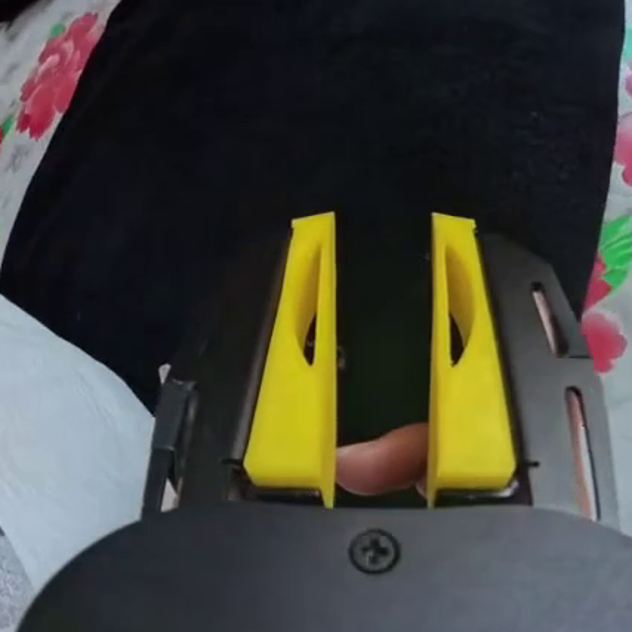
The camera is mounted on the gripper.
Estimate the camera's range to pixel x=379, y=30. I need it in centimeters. around 27.1 cm
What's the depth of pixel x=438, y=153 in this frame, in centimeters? around 25.1 cm
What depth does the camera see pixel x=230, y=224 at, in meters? around 0.307 m
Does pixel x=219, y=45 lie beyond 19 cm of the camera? yes
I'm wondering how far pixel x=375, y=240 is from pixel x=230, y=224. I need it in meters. around 0.114 m
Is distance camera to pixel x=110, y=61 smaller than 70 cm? yes
